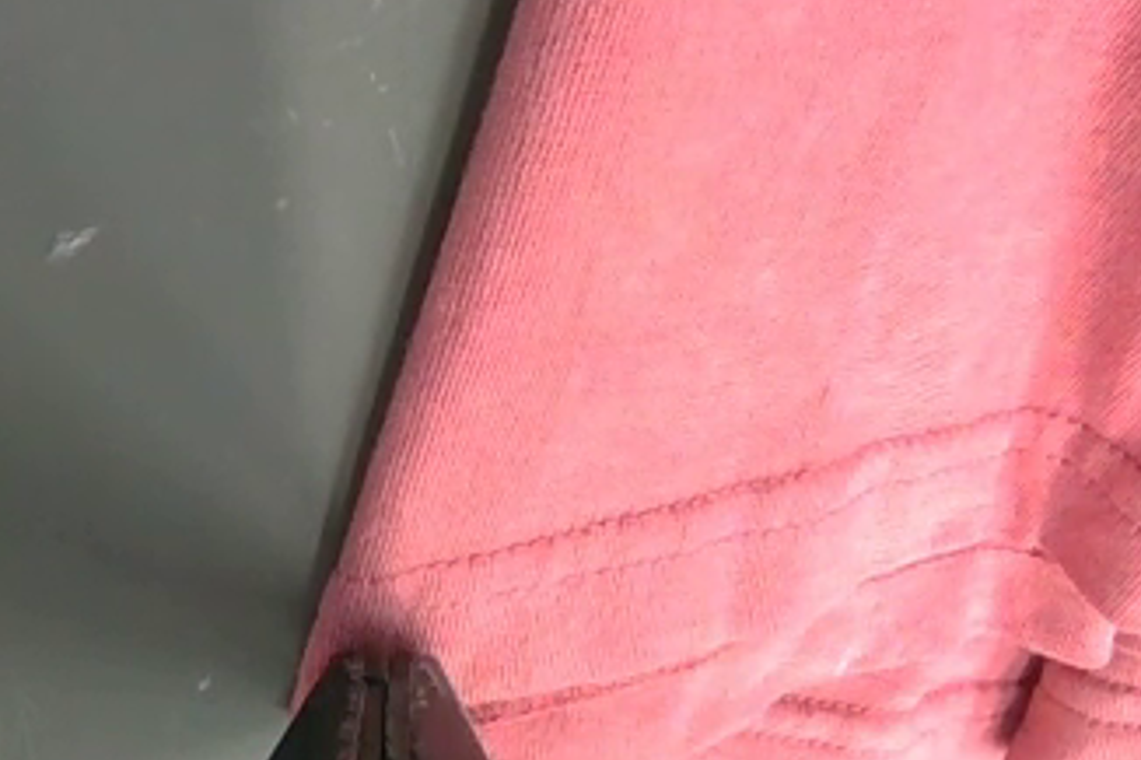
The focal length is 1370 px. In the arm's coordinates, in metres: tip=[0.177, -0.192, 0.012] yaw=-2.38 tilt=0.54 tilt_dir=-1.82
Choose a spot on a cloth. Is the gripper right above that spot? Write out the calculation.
Cloth: pixel (943, 358)
Where the gripper would land: (383, 686)
Gap right in the picture ~ 0.069 m
Gap up in the picture ~ 0.025 m
Picture right, in the arm's axes = (cos(yaw), sin(yaw)) = (cos(-2.38), sin(-2.38)) = (-0.724, -0.690)
Picture up, in the arm's axes = (-sin(yaw), cos(yaw)) = (0.690, -0.724)
Move = gap right * picture right + gap up * picture up = 0.069 * (-0.724, -0.690) + 0.025 * (0.690, -0.724) = (-0.033, -0.066) m
Goal = tip + move = (0.177, -0.192) + (-0.033, -0.066) = (0.144, -0.258) m
Length of the move = sqrt((-0.033)**2 + (-0.066)**2) = 0.074 m
Lined up (within 0.02 m)? 0.074 >= 0.02, so no
